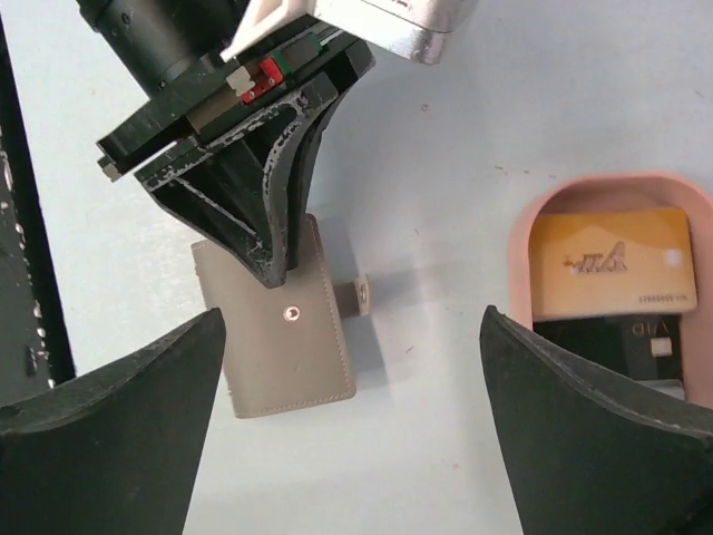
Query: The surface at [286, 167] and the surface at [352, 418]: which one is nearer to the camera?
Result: From the camera's viewpoint, the closer of the surface at [286, 167] and the surface at [352, 418] is the surface at [286, 167].
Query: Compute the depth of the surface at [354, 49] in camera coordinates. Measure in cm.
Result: The distance from the camera to the surface at [354, 49] is 17.8 centimeters.
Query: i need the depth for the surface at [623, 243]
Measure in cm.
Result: The surface at [623, 243] sits 25.2 centimeters from the camera.
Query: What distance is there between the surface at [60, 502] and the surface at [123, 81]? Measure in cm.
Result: The segment joining the surface at [60, 502] and the surface at [123, 81] has a length of 29.3 centimeters.
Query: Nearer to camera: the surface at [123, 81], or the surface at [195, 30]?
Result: In the depth comparison of the surface at [123, 81] and the surface at [195, 30], the closer one is the surface at [195, 30].
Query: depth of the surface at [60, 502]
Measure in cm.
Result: The depth of the surface at [60, 502] is 6.7 centimeters.
